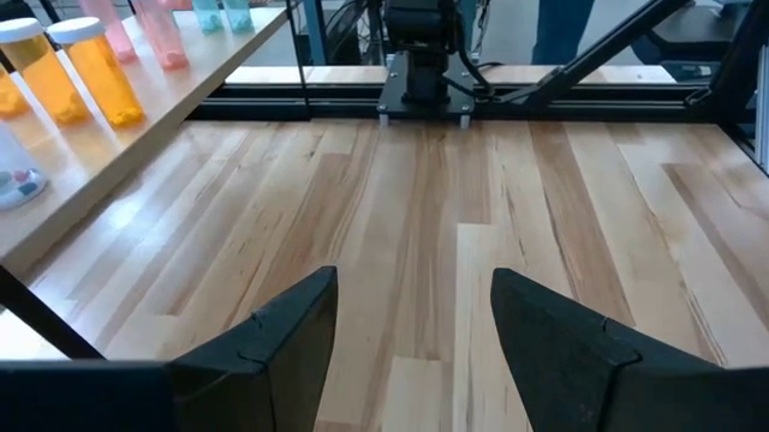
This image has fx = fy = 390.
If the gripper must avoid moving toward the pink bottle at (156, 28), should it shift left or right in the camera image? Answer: right
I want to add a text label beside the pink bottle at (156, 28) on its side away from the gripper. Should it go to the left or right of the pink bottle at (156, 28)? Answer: left
